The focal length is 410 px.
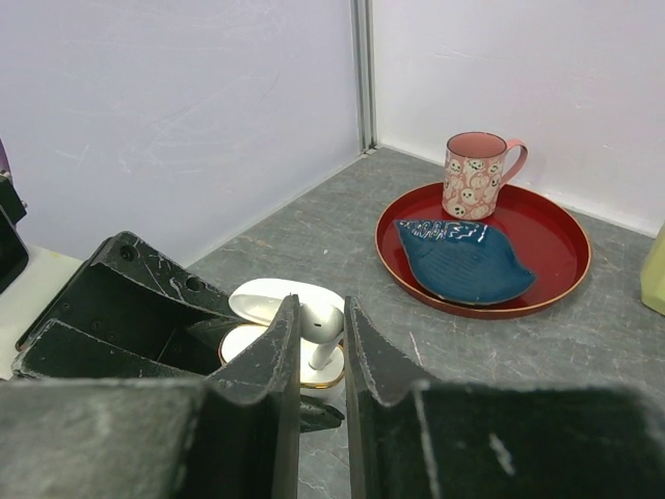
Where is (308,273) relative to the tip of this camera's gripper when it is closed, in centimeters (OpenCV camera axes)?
(-3.2, 1.5, 46.8)

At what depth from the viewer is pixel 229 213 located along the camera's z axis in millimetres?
766

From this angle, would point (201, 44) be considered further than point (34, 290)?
Yes

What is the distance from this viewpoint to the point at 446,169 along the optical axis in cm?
63.8

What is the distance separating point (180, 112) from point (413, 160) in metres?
0.457

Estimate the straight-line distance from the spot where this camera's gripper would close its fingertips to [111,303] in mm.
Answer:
103

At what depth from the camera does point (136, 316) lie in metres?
0.190

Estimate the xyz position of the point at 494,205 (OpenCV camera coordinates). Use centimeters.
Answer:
(26.4, -7.3, 65.4)

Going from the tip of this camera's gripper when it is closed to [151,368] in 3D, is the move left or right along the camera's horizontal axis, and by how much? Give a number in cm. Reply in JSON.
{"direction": "left", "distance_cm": 7.1}

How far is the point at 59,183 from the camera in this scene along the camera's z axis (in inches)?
21.44

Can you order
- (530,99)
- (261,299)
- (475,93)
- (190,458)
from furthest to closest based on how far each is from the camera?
1. (475,93)
2. (530,99)
3. (261,299)
4. (190,458)

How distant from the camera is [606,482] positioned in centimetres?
2.9

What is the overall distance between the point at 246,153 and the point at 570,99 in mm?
537

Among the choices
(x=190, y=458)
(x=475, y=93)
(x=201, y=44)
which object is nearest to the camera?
(x=190, y=458)

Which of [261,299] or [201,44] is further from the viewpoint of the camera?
[201,44]

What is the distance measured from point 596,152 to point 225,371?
0.716 metres

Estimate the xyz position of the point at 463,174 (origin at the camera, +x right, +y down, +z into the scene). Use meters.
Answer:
(0.200, -0.114, 0.606)

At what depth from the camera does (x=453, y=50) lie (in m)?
0.704

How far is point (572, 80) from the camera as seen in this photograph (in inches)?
23.56

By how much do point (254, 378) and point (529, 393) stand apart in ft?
0.184

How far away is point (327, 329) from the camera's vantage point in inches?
5.60

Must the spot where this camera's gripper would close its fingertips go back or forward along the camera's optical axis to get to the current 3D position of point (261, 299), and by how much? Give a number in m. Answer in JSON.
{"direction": "forward", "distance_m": 0.020}

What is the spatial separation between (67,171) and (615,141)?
786 millimetres

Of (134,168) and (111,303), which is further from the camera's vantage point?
(134,168)

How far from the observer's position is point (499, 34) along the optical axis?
63.7 centimetres

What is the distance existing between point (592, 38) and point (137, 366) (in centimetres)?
68.0

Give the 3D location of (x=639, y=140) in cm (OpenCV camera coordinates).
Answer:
(44.4, -15.7, 57.7)
